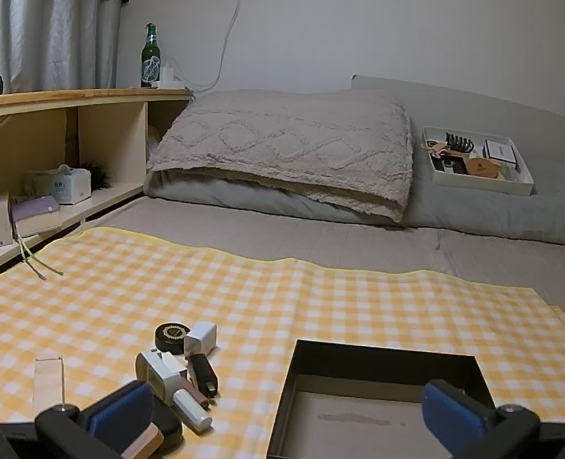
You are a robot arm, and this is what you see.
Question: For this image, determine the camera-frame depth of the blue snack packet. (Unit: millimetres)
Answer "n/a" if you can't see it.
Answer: n/a

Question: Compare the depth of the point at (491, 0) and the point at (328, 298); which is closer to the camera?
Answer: point at (328, 298)

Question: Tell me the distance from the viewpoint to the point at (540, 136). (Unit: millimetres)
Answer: 1269

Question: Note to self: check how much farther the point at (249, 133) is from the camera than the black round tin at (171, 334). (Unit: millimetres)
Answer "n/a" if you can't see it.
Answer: 593

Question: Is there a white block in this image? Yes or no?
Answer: Yes.

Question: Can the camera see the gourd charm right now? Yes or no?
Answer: No.

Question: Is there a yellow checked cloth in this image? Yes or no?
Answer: Yes.

